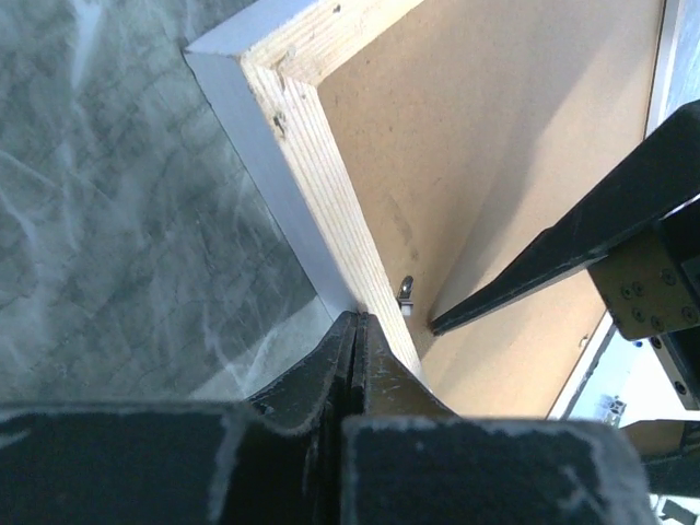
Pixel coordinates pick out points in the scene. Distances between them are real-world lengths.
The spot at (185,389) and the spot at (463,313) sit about 0.10 m from each other.
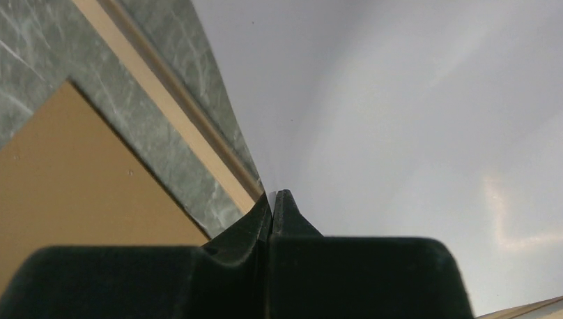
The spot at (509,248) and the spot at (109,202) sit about 0.35 m from each other.
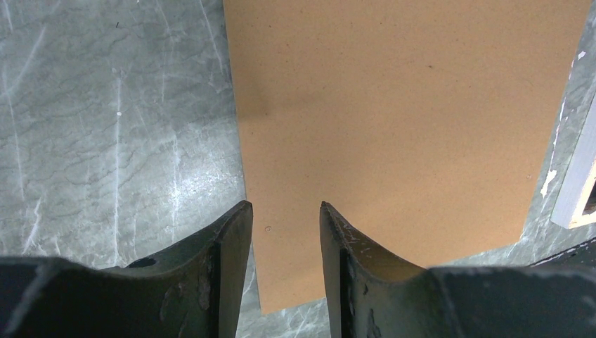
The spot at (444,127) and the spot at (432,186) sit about 0.06 m from each other.
